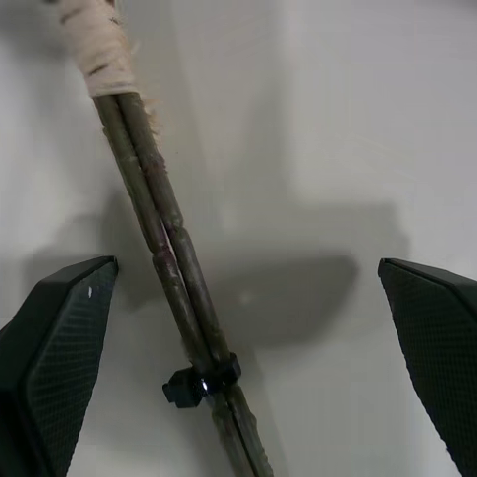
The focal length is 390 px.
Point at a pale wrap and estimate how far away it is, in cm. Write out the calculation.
Location: (105, 51)
Opposite edges: (71, 53), (125, 37)
Apparent size = √((125 - 71)² + (53 - 37)²) = 56 px
Actual size ≈ 1.2 cm
Depth = focal length × actual size / apparent size = 390 × 1.2 / 56 = 8.4 cm
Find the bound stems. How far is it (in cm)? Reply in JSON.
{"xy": [166, 249], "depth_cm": 8.7}
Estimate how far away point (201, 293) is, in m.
0.091
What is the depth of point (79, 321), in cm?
7.6
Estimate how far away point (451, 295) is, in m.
0.074
